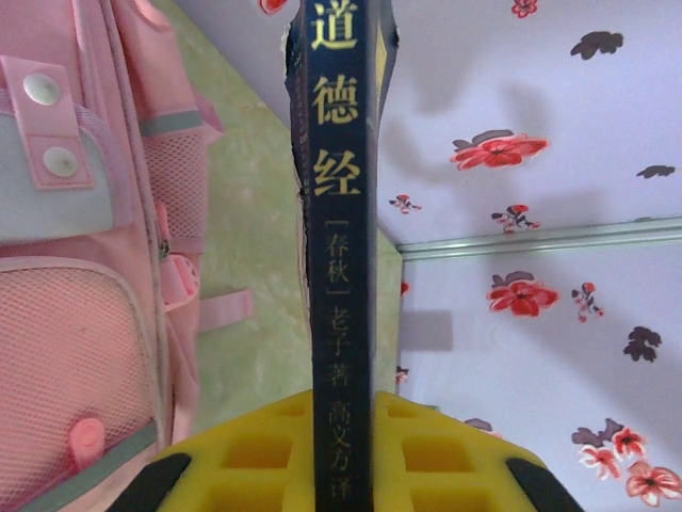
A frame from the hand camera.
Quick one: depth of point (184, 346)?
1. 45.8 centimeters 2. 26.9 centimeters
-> 2. 26.9 centimeters
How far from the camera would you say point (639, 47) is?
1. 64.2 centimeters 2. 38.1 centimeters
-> 2. 38.1 centimeters
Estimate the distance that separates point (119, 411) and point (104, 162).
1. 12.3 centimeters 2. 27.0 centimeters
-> 1. 12.3 centimeters
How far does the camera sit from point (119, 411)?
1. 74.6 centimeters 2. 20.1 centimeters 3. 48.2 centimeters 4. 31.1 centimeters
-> 2. 20.1 centimeters
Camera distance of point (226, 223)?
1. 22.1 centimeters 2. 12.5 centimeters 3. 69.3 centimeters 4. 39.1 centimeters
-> 4. 39.1 centimeters
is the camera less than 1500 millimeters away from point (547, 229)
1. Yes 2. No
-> 1. Yes
